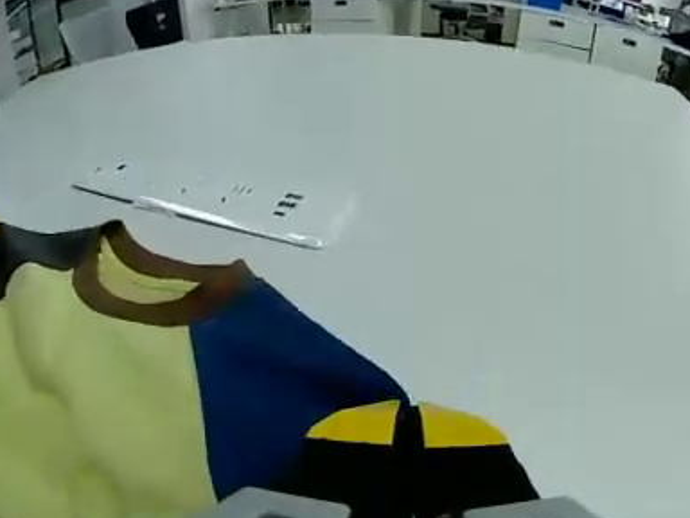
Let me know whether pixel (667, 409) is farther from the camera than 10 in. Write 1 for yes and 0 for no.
0
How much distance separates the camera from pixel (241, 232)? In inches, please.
Around 9.5 in
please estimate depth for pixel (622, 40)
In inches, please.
Around 51.7 in
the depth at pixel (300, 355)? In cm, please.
Around 16.1 cm
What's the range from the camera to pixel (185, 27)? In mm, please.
Around 2080 mm
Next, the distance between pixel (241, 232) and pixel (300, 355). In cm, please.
Around 11.0 cm
